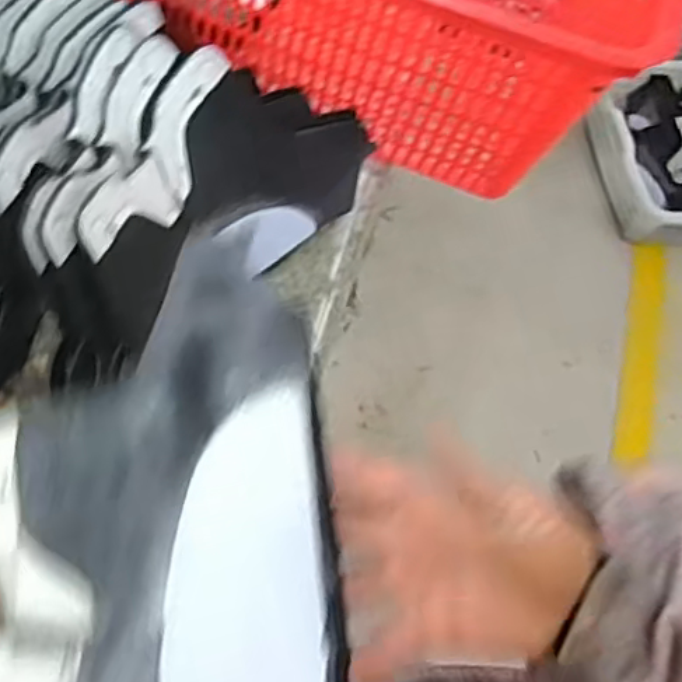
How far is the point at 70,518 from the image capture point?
15.39 inches

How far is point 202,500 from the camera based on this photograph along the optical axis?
0.372 m

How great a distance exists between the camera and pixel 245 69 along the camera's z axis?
2.264 feet

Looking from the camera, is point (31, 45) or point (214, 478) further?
point (31, 45)

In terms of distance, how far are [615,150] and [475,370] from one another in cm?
53.1

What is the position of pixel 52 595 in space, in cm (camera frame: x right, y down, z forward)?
(-13.6, 11.5, 37.5)

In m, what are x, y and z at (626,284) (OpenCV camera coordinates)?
(0.523, -0.124, 1.597)

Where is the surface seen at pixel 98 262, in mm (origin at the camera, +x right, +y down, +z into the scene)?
(-160, -51, 497)

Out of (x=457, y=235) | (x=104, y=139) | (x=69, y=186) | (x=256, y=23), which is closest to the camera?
(x=69, y=186)

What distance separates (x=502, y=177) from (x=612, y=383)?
91.0cm

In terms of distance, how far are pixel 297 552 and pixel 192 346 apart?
0.105 metres

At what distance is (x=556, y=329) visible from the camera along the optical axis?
157.7 cm

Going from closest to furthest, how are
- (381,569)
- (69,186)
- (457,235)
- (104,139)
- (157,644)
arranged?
(157,644) → (381,569) → (69,186) → (104,139) → (457,235)

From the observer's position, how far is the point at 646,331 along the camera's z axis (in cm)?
158.3

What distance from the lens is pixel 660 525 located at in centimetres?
38.6

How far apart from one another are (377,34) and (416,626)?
0.431m

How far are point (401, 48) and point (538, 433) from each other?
1.003 m

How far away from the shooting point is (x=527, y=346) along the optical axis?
1.558 m

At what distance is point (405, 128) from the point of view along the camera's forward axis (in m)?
0.701

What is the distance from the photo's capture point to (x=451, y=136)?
69.7 cm

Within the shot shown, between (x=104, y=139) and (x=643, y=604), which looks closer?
(x=643, y=604)

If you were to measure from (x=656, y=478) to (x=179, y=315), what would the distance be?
1.261 metres

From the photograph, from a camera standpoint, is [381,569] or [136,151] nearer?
[381,569]
